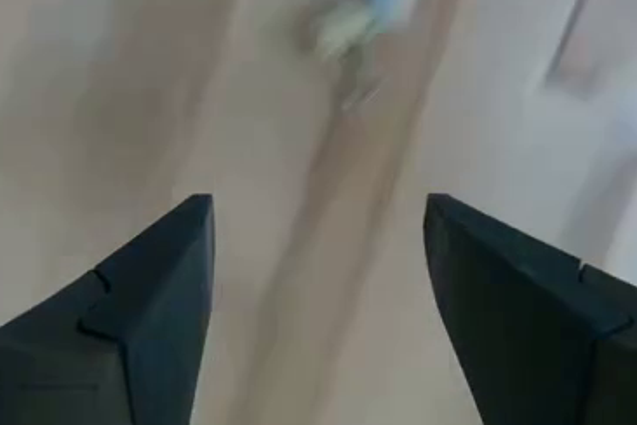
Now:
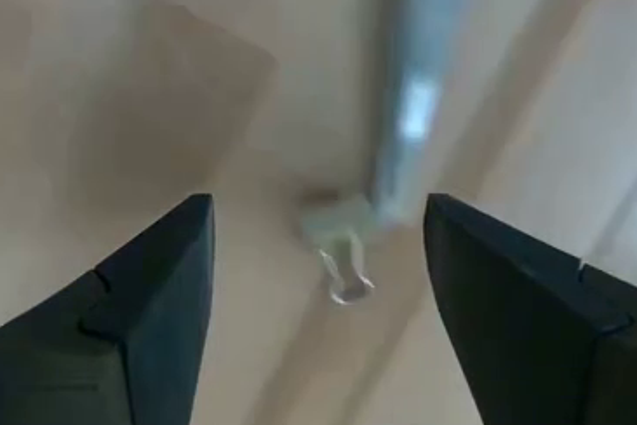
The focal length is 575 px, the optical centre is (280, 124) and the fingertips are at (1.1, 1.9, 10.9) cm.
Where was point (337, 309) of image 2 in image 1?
[351, 114]
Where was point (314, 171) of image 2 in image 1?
out of view
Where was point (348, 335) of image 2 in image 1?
[364, 137]
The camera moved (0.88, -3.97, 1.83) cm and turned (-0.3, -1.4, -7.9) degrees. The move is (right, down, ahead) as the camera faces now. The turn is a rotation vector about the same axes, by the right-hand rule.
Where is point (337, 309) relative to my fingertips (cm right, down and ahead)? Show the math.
In image 1: (351, 114)
Lens distortion: small
With the camera's turn undone = (351, 114) rotated by (0.3, 1.4, 7.9) degrees = (366, 122)
Shift in y = 122 - 309 = -187 px
Pixels from centre = 122 - 124 = -2 px
Depth = (focal length * move down - pixels from centre * move ahead) / shift = (575 * (-3.97) - (-2) * 1.83) / (-187) = (-2282.75 - (-3.66)) / (-187) = -2279.09 / (-187) = 12.2 cm
Right of the camera = (x - centre x) * depth / focal length = (337 - 280) * 12.2 / 575 = 1.2 cm
Down from the camera = (y - centre y) * depth / focal length = (309 - 124) * 12.2 / 575 = 3.9 cm
From the fingertips = (right, down, depth) - fingertips = (1.2, 3.9, 12.2) - (1.1, 1.9, 10.9) = (0.1, 2.0, 1.3) cm
Between the fingers? no
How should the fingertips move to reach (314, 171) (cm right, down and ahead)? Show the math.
In image 1: out of view, so can't triangulate
Estimated depth ~ 11.3 cm
Right of the camera = (x - centre x) * depth / focal length = (314 - 280) * 11.3 / 575 = 0.7 cm
Down from the camera = (y - centre y) * depth / focal length = (171 - 124) * 11.3 / 575 = 0.9 cm
From the fingertips = (right, down, depth) - fingertips = (0.7, 0.9, 11.3) - (1.1, 1.9, 10.9) = (-0.4, -1.0, 0.4) cm
Between the fingers? maybe
